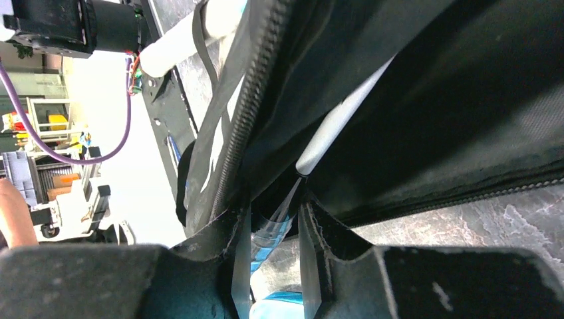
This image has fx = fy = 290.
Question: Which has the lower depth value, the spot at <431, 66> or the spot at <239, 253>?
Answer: spot at <239, 253>

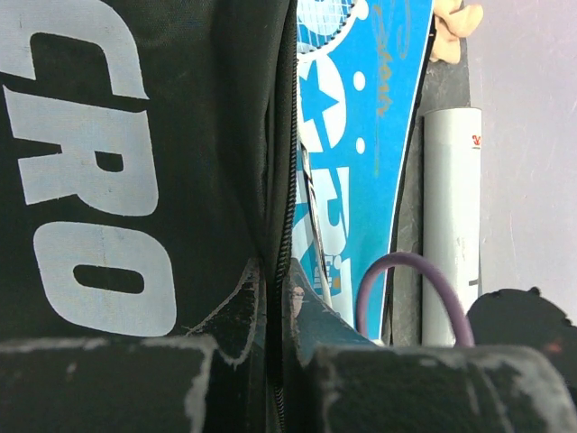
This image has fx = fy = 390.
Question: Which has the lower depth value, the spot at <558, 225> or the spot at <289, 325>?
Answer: spot at <289, 325>

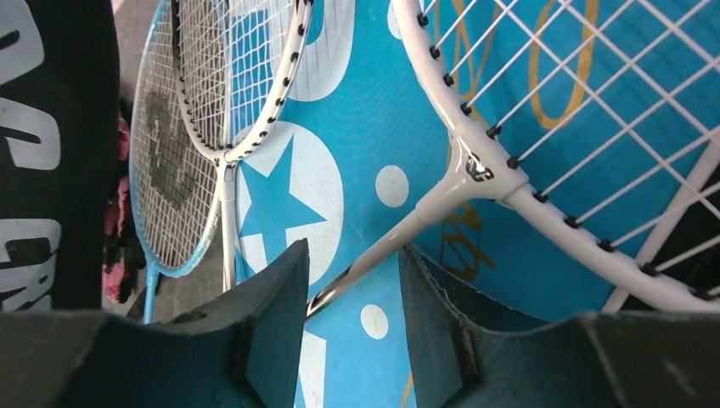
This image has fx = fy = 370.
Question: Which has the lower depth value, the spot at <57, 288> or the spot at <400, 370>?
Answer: spot at <400, 370>

